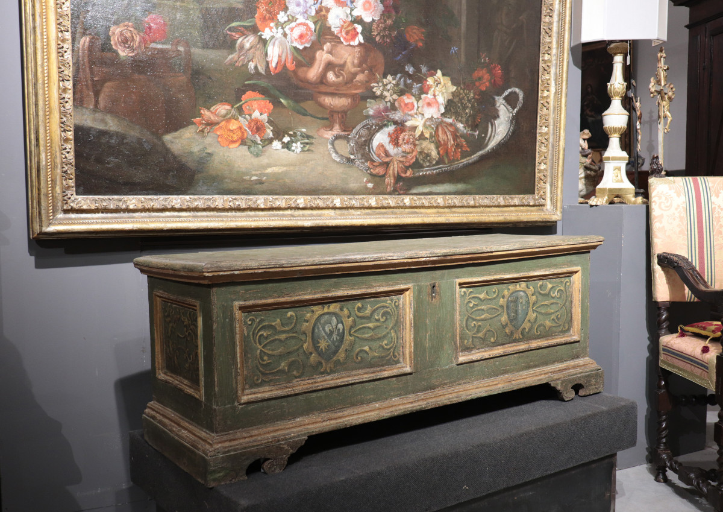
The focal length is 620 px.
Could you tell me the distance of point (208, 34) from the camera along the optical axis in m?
2.25

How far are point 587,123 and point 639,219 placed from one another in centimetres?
345

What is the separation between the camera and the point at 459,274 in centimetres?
215

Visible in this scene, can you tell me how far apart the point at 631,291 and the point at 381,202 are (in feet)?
4.43

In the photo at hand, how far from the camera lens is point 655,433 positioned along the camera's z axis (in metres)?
3.18

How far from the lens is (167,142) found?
2232 mm

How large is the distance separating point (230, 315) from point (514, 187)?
1.73 m

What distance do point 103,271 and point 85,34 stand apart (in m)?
0.82

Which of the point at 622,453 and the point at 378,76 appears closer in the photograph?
the point at 378,76

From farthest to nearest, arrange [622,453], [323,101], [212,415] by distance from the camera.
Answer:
[622,453], [323,101], [212,415]

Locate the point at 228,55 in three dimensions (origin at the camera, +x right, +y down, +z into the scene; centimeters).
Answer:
(-49, -74, 229)

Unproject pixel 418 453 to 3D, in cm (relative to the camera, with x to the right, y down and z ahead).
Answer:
(18, 63, 196)

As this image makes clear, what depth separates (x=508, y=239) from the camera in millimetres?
2465

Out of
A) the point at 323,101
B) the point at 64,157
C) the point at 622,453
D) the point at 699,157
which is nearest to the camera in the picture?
the point at 64,157

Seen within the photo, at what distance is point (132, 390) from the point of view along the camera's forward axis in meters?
2.36

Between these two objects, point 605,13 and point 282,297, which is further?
point 605,13

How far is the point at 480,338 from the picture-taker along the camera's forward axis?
2221mm

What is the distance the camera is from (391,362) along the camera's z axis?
203cm

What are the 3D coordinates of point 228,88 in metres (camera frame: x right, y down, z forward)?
(-0.49, -0.62, 2.31)

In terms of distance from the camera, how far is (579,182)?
347 centimetres

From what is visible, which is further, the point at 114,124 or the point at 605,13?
the point at 605,13

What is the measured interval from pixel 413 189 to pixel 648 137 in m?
4.04

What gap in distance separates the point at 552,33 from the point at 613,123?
0.57m
